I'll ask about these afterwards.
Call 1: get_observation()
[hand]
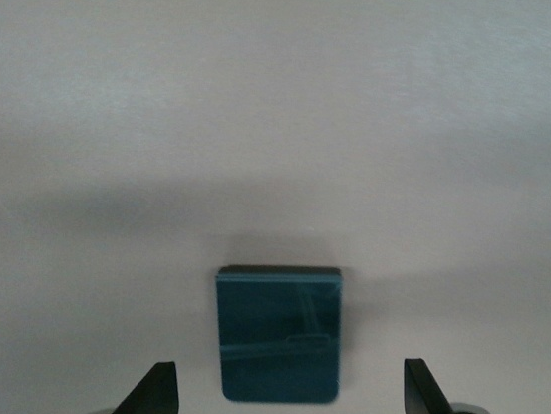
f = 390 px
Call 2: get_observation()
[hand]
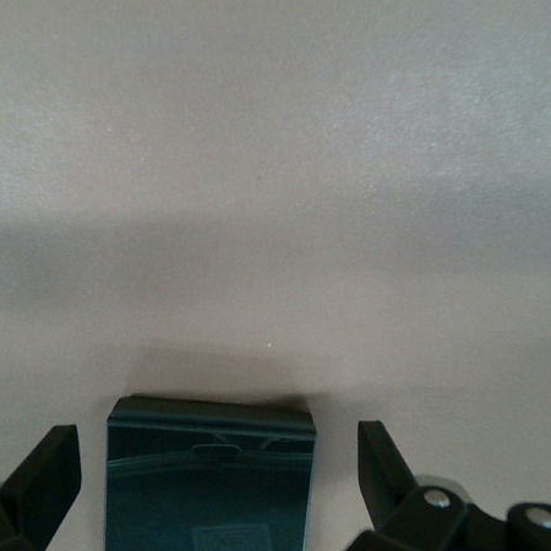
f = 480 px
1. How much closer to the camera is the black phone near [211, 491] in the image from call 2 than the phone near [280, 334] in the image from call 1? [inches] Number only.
2.3
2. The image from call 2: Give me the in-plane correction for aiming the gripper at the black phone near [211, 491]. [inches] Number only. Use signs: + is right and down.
[-0.1, +0.7]
